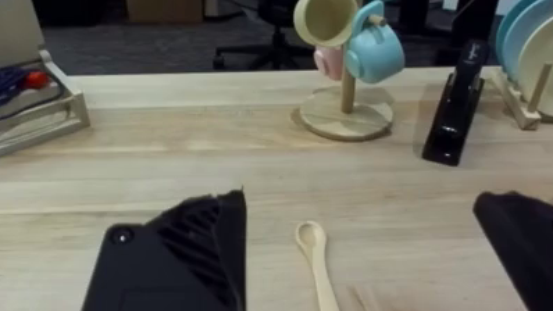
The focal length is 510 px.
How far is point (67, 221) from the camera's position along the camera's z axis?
0.418m

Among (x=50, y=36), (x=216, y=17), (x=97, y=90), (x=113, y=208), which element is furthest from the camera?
(x=216, y=17)

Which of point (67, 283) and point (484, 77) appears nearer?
point (67, 283)

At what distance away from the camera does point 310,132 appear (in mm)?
540

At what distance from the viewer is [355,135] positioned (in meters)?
0.524

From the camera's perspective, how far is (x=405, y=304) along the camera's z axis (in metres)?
0.360

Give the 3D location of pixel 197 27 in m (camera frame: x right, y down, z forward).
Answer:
(-0.457, -0.743, 2.925)

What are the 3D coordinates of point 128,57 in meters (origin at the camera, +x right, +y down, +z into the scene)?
(-0.763, -0.504, 2.575)

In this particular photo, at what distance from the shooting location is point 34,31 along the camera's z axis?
562 millimetres

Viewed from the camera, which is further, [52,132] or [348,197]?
[52,132]

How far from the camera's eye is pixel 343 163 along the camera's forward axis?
1.629 feet

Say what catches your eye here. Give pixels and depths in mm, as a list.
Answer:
- small wooden spoon [320, 275]: 377 mm

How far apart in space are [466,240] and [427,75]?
0.978 ft

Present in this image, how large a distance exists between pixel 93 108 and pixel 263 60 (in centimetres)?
187.0

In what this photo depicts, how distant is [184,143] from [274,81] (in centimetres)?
17.1

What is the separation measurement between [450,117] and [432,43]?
249.2 cm

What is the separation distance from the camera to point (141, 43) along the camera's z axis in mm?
2727

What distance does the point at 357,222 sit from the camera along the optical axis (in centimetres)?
42.8
